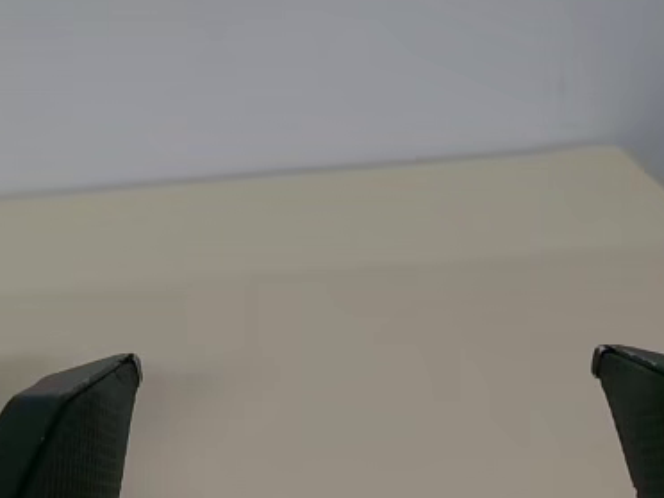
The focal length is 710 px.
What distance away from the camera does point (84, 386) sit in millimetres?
80

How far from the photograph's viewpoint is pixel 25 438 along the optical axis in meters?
0.067

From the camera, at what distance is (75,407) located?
0.075m

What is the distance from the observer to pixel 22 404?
7.4 cm

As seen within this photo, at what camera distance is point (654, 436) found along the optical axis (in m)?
0.089

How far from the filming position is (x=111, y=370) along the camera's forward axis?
0.092 meters

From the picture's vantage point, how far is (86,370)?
91 millimetres

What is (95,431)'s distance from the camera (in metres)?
0.081
